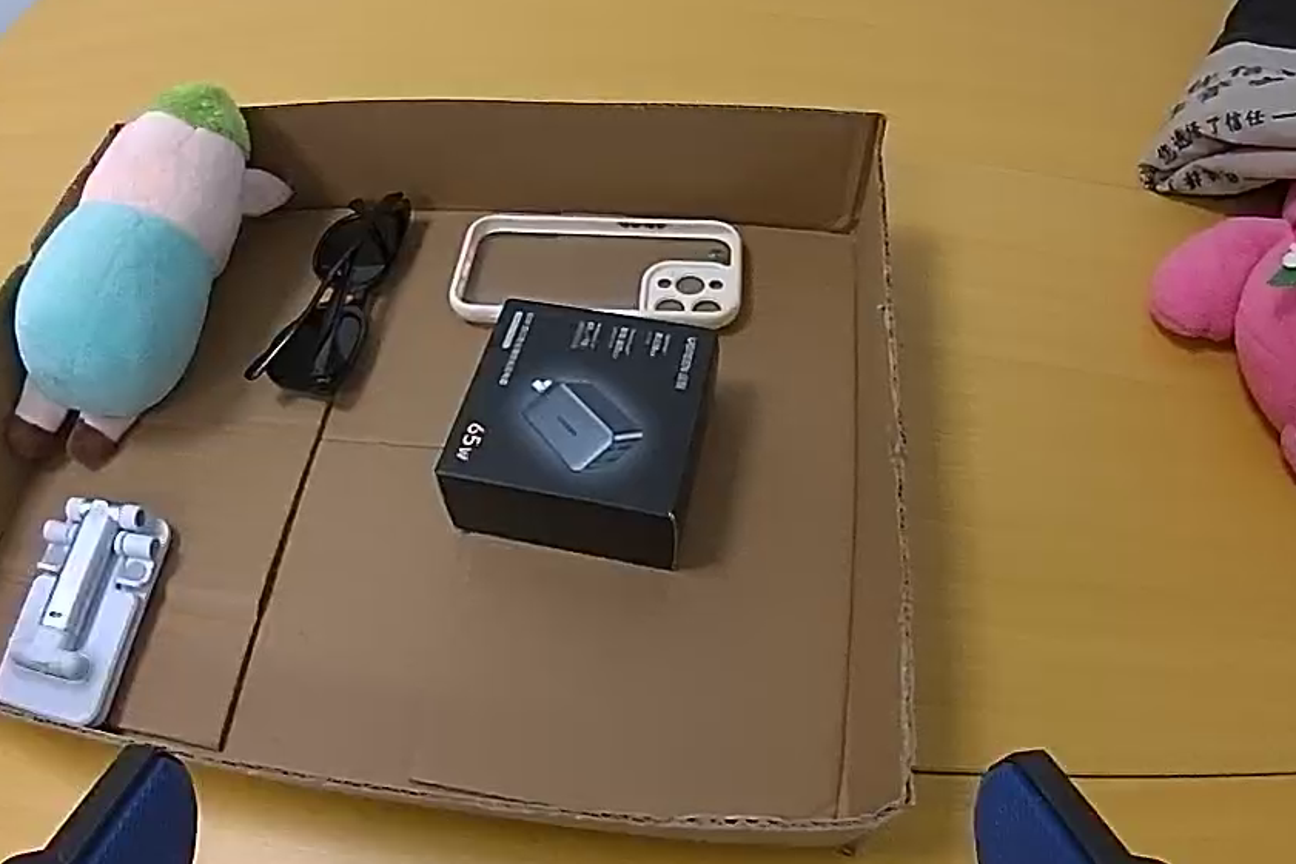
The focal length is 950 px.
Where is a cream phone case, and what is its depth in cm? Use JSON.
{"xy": [600, 270], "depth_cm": 49.7}
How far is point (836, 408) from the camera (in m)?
0.444
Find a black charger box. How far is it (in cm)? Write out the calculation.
Location: (583, 430)
Endpoints: (462, 405), (699, 452)
Size in pixels = sqrt((699 - 462)**2 + (452 - 405)**2) = 242 px
Actual size ~ 10.1 cm
Depth = focal length * actual size / size in pixels = 950 * 10.1 / 242 = 39.6 cm
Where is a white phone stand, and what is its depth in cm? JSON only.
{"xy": [82, 609], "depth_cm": 37.4}
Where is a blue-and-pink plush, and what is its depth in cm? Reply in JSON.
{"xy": [122, 293], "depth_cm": 39.7}
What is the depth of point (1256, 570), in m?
0.385
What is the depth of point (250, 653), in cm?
38.7
